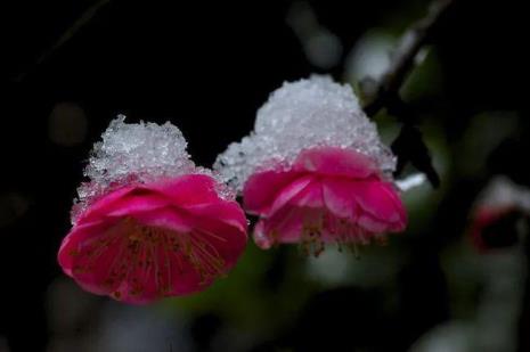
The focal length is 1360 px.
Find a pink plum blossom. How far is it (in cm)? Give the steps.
Position in the image: (154, 240)
Opposite edges: (60, 261), (245, 220)
Span in the image = √((245 - 60)² + (261 - 220)²) = 189 px
Physical span ≈ 2.5 cm
Depth = focal length · physical span / span in the image = 1360 · 2.5 / 189 = 18.0 cm
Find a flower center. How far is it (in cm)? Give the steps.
Position in the image: (152, 258)
Opposite edges: (80, 263), (221, 256)
Span in the image = √((221 - 80)² + (263 - 256)²) = 141 px
Physical span ≈ 1.9 cm
Depth = focal length · physical span / span in the image = 1360 · 1.9 / 141 = 18.3 cm
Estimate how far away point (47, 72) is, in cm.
20.3
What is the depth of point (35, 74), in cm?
20.3
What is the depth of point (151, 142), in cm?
17.1
